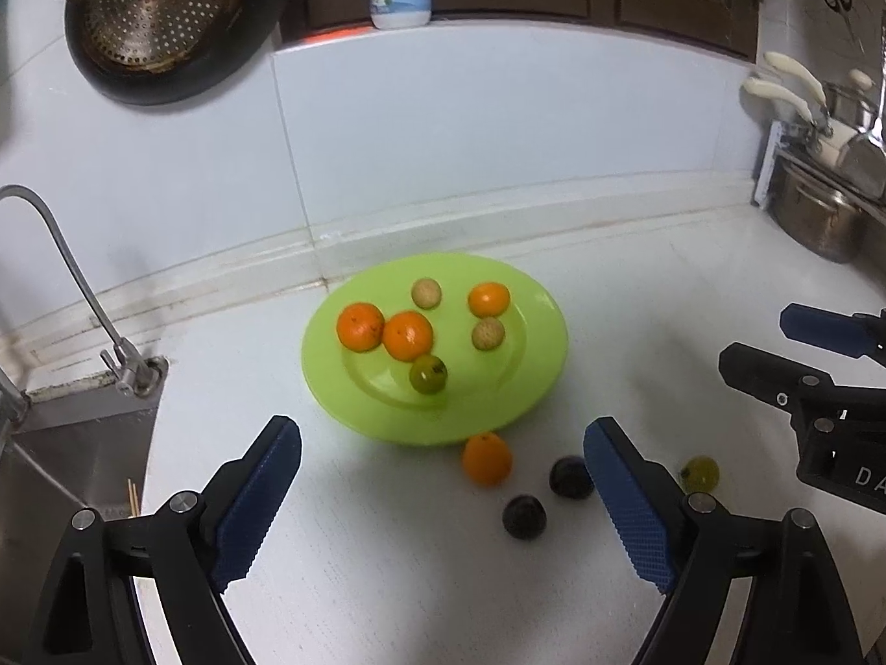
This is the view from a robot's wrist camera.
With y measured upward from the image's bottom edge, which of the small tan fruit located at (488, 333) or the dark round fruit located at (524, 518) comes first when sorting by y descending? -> the small tan fruit
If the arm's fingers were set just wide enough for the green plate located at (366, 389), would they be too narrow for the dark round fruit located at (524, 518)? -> no
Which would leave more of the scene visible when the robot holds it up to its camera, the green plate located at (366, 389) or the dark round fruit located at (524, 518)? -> the dark round fruit
